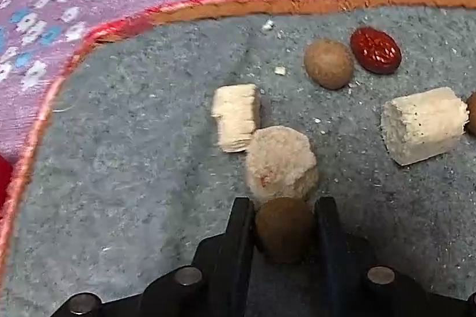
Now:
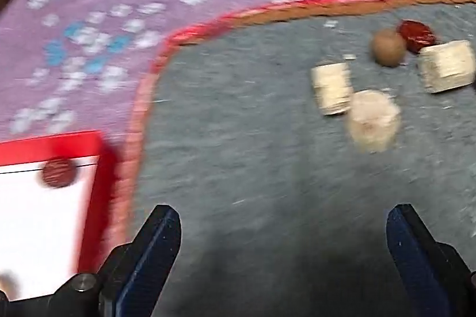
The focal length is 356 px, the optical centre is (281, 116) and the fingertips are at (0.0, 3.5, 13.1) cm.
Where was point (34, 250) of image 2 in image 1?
out of view
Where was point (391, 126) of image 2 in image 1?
[298, 185]
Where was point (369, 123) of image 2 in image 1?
[269, 177]
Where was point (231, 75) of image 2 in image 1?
[136, 85]
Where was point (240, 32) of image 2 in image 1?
[159, 31]
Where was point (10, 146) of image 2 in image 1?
out of view
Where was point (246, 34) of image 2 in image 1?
[164, 34]
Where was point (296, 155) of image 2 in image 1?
[176, 203]
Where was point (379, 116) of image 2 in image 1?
[284, 168]
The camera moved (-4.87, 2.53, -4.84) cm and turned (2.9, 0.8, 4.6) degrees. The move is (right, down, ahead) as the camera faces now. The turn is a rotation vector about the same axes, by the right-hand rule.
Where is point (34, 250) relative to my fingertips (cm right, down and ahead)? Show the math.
In image 1: out of view, so can't triangulate
Depth by eye ≈ 16.0 cm
Right of the camera ≈ -14.5 cm
Down from the camera ≈ 7.9 cm
From the fingertips = (right, down, depth) - fingertips = (-14.5, 7.9, 16.0) - (0.0, 3.5, 13.1) = (-14.5, 4.4, 2.9) cm
If I closed now, would that point be between the fingertips? no
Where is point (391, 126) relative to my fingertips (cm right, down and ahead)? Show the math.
In image 1: (298, 185)
Lens distortion: small
Corrected for the turn = (298, 185) rotated by (-2.9, -0.8, -4.6) degrees = (299, 202)
Parallax in x = 299 - 391 = -92 px
Pixels from centre = 299 - 281 = 18 px
Depth = (focal length * move right - pixels from centre * move ahead) / parallax = (356 * (-4.87) - 18 * (-4.84)) / (-92) = (-1733.72 - (-87.12)) / (-92) = -1646.6 / (-92) = 17.9 cm
Right of the camera ≈ 5.7 cm
Down from the camera ≈ 0.6 cm
From the fingertips = (right, down, depth) - fingertips = (5.7, 0.6, 17.9) - (0.0, 3.5, 13.1) = (5.7, -2.9, 4.8) cm
If I closed now, would that point be between the fingertips? no
